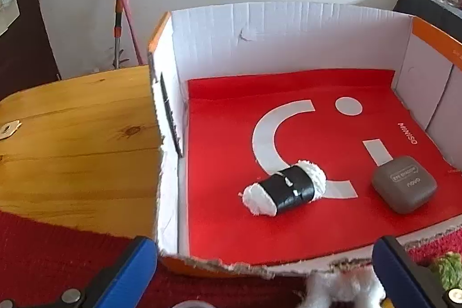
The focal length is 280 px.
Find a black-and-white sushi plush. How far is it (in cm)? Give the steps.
Pixel: (286, 193)
Opposite edges: (247, 208), (324, 173)
Size in pixels = sqrt((324 - 247)^2 + (208 - 173)^2) = 85 px
Actual size: about 6.3 cm
Distance from the camera = focal length * actual size / size in pixels = 280 * 6.3 / 85 = 20.8 cm
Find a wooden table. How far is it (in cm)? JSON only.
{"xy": [62, 137], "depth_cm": 27.0}
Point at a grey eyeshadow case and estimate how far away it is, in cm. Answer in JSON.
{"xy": [403, 184], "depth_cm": 19.8}
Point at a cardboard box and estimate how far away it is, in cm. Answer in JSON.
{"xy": [290, 34], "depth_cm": 27.2}
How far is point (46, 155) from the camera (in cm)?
24.9
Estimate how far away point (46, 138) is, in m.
0.27
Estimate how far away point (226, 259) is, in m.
0.17
